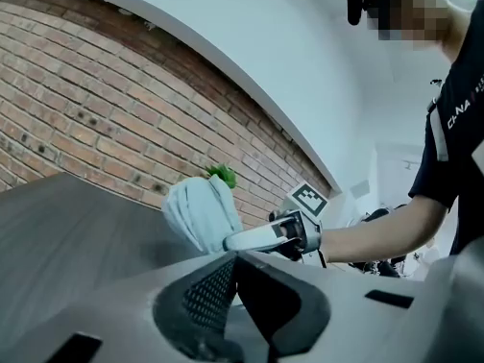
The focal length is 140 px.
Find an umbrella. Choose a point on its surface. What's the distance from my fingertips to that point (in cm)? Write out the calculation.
Where the fingertips would meet: pixel (246, 248), depth ≈ 11.0 cm
Umbrella: pixel (200, 213), depth ≈ 18.1 cm
Forward = object depth − fingertip depth = 18.1 − 11.0 = 7.1 cm
Right of the fingertips ≈ -5.5 cm
Down from the fingertips ≈ -1.3 cm
Straight-line distance = √(forward² + right² + down²) = √(7.1² + (-5.5)² + (-1.3)²) = 9.1 cm
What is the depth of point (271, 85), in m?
0.626
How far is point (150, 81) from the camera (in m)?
0.467
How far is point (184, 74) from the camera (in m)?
0.533
